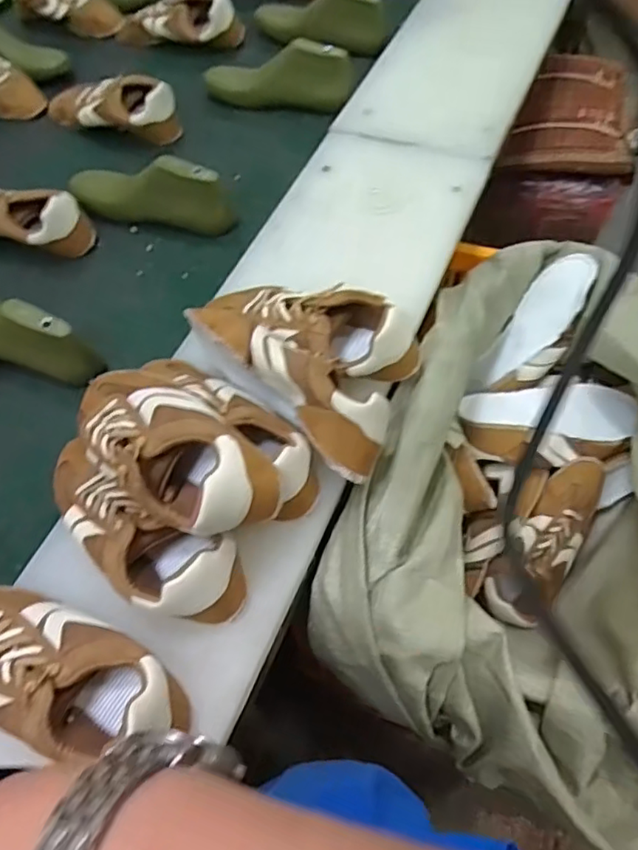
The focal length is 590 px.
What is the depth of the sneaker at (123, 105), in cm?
98.3
